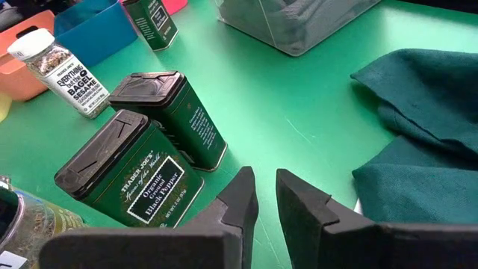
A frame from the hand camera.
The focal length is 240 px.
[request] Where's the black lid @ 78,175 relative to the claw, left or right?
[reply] left
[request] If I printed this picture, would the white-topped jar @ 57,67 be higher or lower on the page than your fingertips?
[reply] higher
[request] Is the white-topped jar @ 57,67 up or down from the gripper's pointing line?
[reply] up
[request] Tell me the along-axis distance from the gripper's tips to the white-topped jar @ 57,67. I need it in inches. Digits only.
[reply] 7.6
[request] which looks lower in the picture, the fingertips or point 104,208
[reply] point 104,208
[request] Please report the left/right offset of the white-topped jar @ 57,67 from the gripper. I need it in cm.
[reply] left: 22.4
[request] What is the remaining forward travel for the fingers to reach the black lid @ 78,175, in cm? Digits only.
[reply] 1.5
